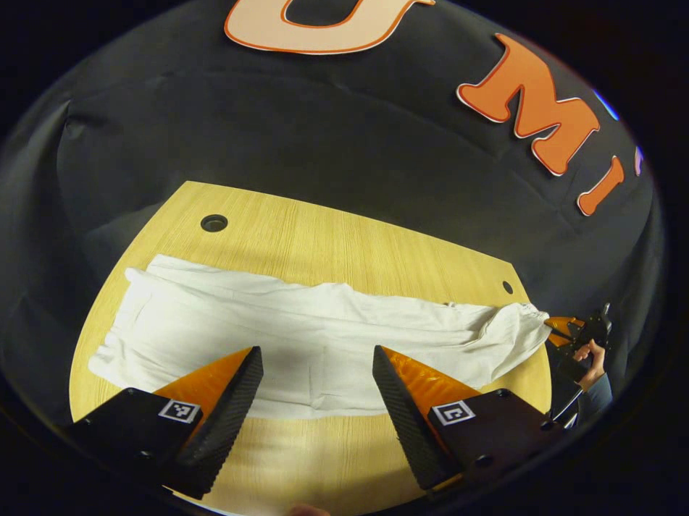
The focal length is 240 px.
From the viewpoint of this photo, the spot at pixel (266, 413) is 226 millimetres away.
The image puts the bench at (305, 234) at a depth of 499 millimetres.
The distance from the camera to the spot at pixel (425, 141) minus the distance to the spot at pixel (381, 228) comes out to -256 millimetres.
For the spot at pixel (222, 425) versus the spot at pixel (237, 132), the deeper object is the spot at pixel (237, 132).
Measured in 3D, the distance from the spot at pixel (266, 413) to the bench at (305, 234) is 399 millimetres.
